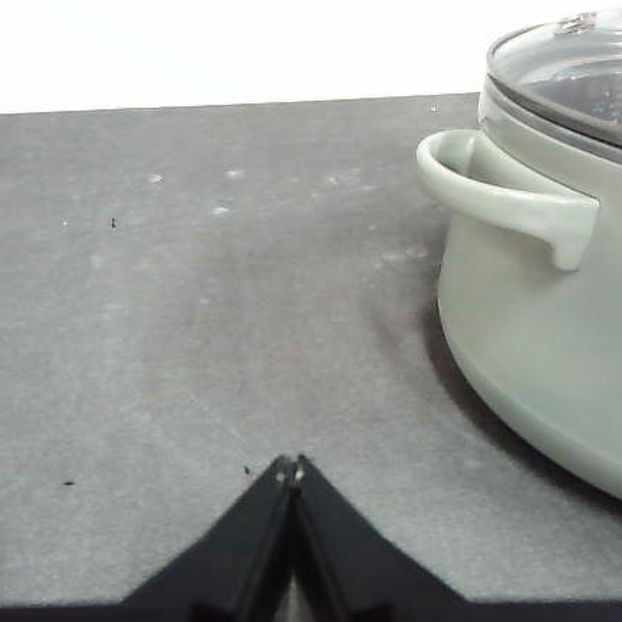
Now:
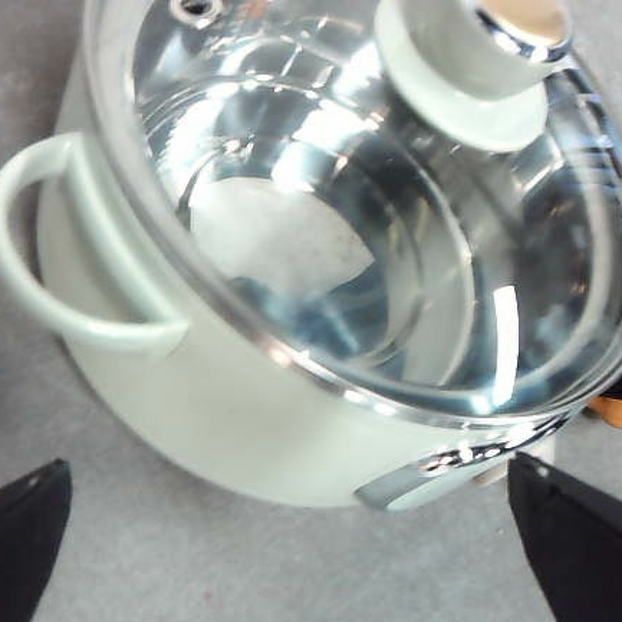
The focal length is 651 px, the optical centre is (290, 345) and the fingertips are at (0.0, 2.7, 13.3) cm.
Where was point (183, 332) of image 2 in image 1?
[593, 217]
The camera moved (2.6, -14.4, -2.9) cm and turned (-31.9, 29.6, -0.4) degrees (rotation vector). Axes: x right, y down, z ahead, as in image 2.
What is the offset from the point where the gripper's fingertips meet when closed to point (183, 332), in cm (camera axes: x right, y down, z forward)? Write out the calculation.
Match in image 1: (593, 217)
Lens distortion: small
With the camera's turn undone = (593, 217) rotated by (31.9, -29.6, 0.4) degrees = (265, -221)
Shift in y = -221 - 332 = -553 px
Pixels from centre = -221 - 345 = -566 px
Depth = (focal length · move down - pixels from centre · move ahead) / shift = (651 · (-14.4) - (-566) · (-2.9)) / (-553) = (-9374.4 - 1641.4) / (-553) = -11015.8 / (-553) = 19.9 cm
Right of the camera = (x - centre x) · depth / focal length = (183 - 290) · 19.9 / 651 = -3.3 cm
Down from the camera = (y - centre y) · depth / focal length = (332 - 345) · 19.9 / 651 = -0.4 cm
Offset = (right, down, depth) - fingertips = (-3.3, -0.4, 19.9) - (0.0, 2.7, 13.3) = (-3.3, -3.1, 6.6) cm
Between the fingers? no
